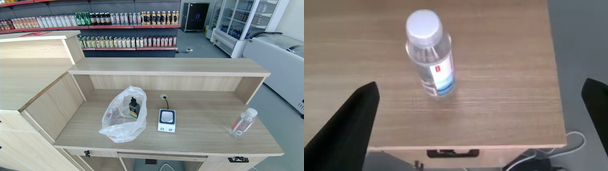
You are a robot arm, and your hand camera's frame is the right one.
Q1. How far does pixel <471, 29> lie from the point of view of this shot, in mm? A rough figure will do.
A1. Approx. 524 mm

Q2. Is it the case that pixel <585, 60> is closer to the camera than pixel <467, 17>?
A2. No

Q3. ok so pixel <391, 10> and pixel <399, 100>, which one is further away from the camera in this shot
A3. Pixel <391, 10>

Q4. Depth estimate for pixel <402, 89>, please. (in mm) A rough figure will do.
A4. Approx. 478 mm

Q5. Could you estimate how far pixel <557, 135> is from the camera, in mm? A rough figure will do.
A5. Approx. 442 mm

